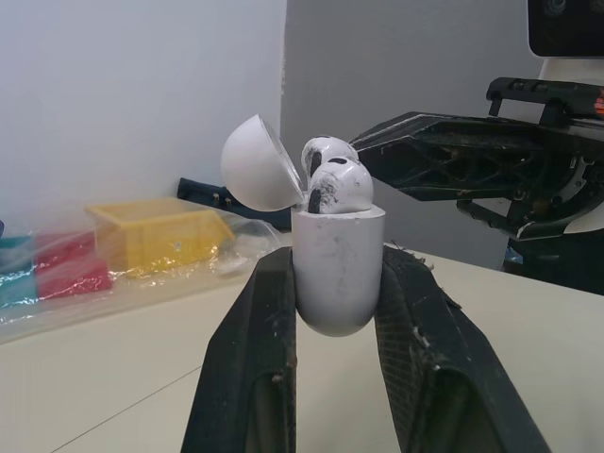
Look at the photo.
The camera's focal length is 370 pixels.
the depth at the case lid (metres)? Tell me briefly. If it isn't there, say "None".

Estimated at 0.083 m.

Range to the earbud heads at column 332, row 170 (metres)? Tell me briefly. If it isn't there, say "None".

Approximately 0.079 m.

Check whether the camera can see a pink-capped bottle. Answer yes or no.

no

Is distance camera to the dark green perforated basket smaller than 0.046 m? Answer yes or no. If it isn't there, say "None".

None

